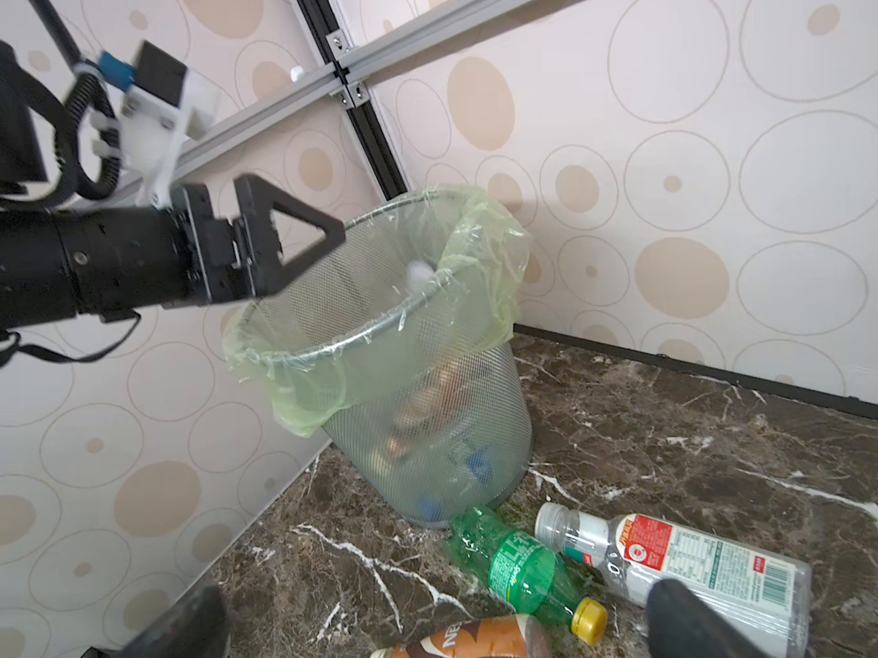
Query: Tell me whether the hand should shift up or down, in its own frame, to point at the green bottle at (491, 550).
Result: Down
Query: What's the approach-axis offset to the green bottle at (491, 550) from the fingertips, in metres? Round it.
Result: 0.23 metres
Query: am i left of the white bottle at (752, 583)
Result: Yes
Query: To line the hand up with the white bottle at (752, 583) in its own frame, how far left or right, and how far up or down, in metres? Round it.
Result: Right: 0.23 metres / down: 0.19 metres
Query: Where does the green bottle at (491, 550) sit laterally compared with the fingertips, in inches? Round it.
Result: Right: 2 inches
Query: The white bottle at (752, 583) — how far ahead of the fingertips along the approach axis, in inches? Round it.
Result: 6 inches
